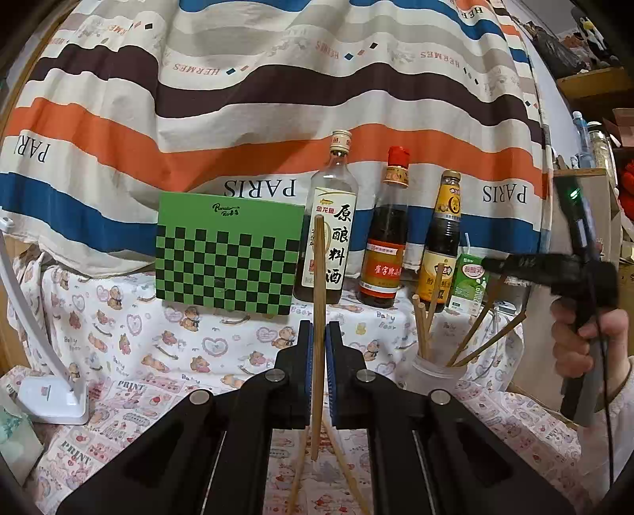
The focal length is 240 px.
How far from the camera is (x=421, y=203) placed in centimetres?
37.7

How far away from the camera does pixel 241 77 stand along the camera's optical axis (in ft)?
0.938

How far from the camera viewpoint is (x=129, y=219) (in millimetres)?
276

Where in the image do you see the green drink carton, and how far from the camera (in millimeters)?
[469,281], 387 millimeters

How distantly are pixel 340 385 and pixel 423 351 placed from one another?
0.871ft

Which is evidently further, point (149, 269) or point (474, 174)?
point (474, 174)

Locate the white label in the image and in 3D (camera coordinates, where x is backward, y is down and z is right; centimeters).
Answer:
[331,233], at (-33.1, -4.2, 2.2)

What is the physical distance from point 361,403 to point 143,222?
1.215 feet

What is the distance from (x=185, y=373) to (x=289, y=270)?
22.7 centimetres

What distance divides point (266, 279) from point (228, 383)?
18.1cm

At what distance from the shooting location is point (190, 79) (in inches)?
11.12

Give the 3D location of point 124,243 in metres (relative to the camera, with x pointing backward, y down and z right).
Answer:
(-0.287, -0.032, -0.292)

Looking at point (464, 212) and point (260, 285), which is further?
point (464, 212)

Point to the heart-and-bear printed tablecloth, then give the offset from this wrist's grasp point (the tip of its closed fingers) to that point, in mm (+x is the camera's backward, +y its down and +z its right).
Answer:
(158, 340), offset (-153, 73, -224)

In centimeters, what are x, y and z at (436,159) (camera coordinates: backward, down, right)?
(-35.4, -18.0, 20.8)

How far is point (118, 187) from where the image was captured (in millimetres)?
251

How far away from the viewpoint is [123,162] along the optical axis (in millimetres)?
243

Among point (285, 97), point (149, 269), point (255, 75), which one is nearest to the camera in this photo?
point (255, 75)

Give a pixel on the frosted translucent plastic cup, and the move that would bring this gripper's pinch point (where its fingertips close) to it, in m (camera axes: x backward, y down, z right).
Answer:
(434, 376), offset (-0.144, 0.115, 0.159)

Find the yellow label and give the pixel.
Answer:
[432, 276]

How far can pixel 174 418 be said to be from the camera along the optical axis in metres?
0.047

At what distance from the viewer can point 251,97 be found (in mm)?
271
